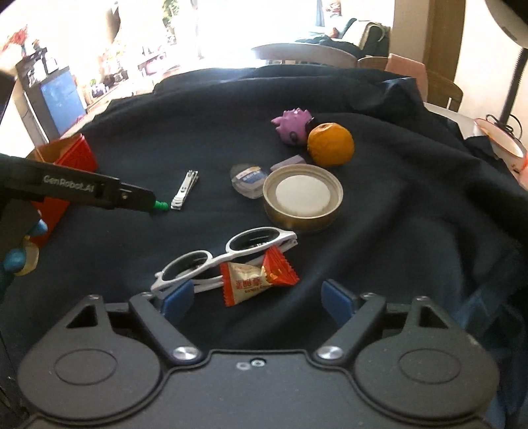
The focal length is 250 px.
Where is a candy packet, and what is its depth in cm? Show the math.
Location: (244, 280)
Opposite edges: (223, 286), (288, 264)
Span in the image = sqrt((288 - 223)^2 + (286 - 264)^2) = 69 px
Physical span ≈ 5.2 cm
Depth = focal length * physical span / span in the image = 250 * 5.2 / 69 = 18.8 cm
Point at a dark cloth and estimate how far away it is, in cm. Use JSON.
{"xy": [433, 218], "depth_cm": 21.7}
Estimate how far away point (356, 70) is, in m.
0.338
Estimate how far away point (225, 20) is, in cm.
321.7
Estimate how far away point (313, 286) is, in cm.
18.3
